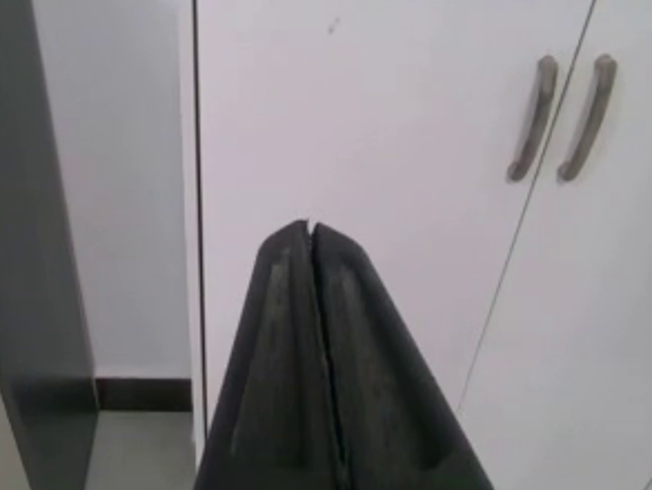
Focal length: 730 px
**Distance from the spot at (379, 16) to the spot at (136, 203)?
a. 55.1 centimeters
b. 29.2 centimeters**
a. 55.1 centimeters

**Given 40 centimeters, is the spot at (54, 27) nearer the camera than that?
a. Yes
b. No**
b. No

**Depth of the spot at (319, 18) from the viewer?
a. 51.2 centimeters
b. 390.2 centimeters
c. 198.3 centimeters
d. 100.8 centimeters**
a. 51.2 centimeters

